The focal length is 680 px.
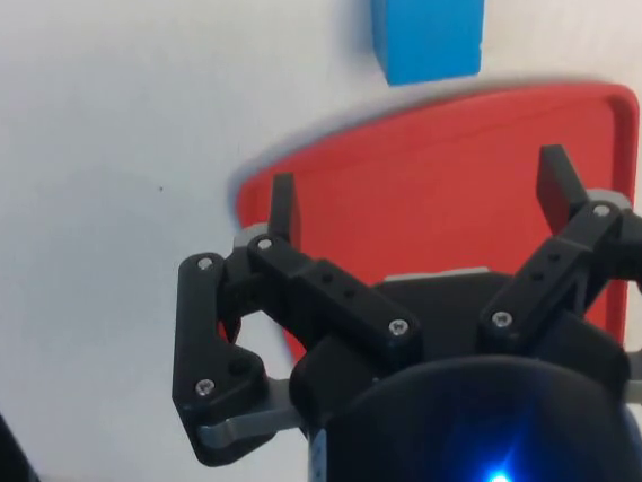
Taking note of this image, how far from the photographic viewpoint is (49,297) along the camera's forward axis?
19.46 inches

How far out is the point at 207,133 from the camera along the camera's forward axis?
42.6 centimetres

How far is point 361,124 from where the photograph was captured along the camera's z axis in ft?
1.411

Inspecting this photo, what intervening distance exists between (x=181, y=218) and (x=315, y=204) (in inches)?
3.57

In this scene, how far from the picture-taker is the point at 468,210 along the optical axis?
47.6 centimetres

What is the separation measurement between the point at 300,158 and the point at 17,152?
0.173 metres

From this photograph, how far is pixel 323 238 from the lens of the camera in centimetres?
47.8

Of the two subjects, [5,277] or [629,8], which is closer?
[629,8]

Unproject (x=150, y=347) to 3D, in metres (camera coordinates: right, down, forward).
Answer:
(-0.133, 0.083, 0.532)

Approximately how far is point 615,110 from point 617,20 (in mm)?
56

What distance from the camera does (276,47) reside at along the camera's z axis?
1.303 feet

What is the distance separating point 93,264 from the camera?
1.572ft

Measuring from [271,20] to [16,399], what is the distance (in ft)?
1.224

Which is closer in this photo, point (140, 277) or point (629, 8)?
point (629, 8)

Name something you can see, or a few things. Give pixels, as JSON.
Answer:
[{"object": "light grey metal bracket", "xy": [251, 428]}]

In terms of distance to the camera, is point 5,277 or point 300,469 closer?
point 5,277

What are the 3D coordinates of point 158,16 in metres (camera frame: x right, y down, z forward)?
(-0.089, -0.122, 0.381)

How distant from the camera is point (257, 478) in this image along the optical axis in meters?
0.649
